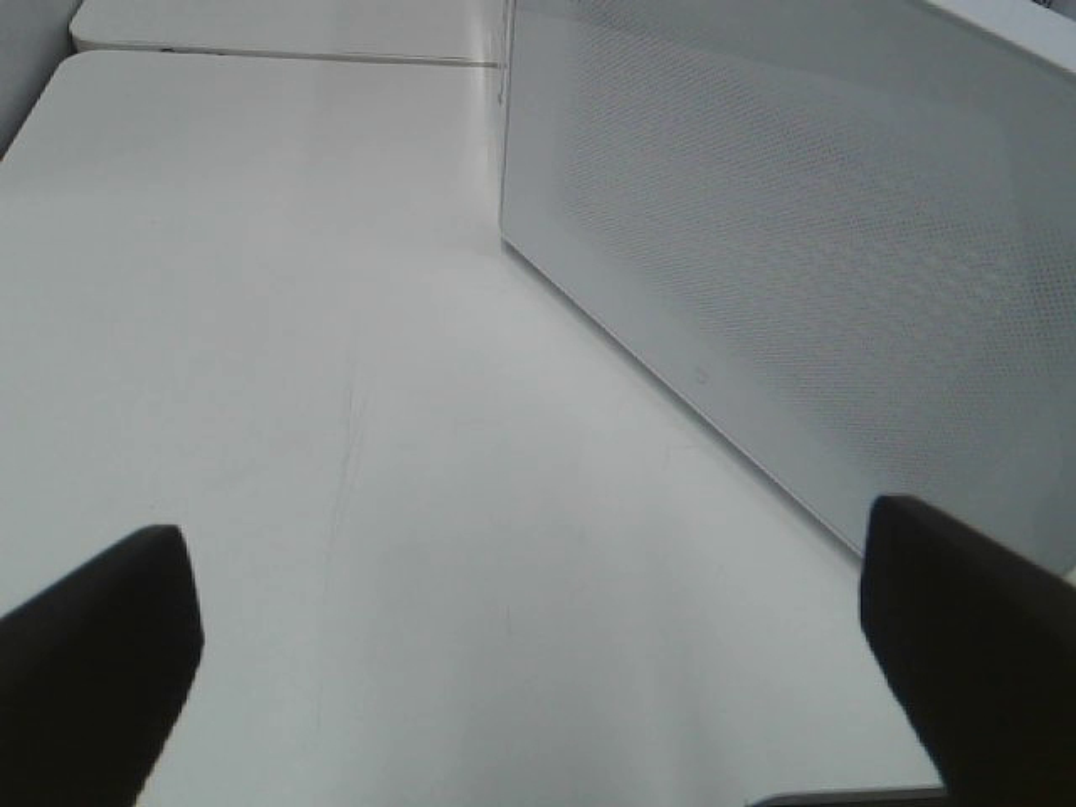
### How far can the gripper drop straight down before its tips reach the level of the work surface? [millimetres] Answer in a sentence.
I'd estimate 272 mm.

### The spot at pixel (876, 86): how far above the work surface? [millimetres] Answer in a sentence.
It's 228 mm up.

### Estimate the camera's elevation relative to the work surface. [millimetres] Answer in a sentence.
It's 384 mm up.

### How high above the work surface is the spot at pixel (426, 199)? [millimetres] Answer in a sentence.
Its height is 0 mm.

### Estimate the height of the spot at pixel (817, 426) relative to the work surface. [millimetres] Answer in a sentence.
It's 65 mm up.

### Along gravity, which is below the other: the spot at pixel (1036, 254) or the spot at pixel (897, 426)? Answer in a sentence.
The spot at pixel (897, 426) is lower.

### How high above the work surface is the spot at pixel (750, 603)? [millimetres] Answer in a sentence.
It's 0 mm up.

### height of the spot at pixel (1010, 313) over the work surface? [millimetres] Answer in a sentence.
It's 179 mm up.

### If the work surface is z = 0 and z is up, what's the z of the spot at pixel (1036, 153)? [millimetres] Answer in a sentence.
It's 234 mm up.

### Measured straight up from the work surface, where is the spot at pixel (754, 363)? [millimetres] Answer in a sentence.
Its height is 72 mm.

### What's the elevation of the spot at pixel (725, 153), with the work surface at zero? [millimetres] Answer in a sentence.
Its height is 169 mm.

